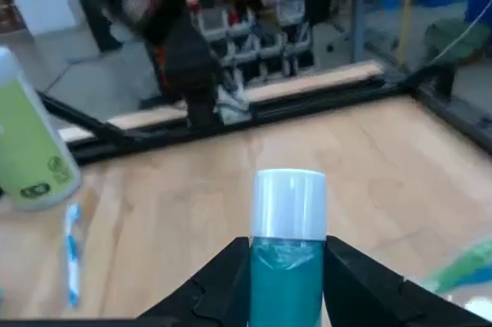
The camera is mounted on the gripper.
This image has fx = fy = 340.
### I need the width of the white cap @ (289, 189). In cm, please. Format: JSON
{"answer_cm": 2.1}

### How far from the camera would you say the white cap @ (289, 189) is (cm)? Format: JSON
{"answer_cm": 9.6}

